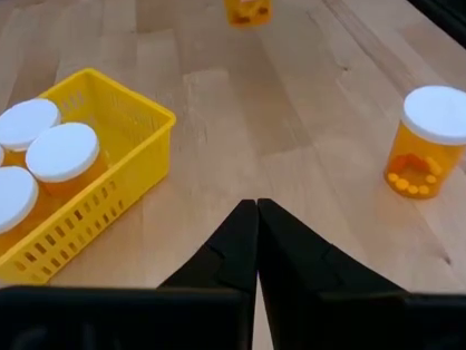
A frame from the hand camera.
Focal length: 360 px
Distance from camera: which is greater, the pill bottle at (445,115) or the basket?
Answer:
The basket.
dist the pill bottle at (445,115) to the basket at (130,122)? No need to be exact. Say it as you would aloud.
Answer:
Twenty-two centimetres.
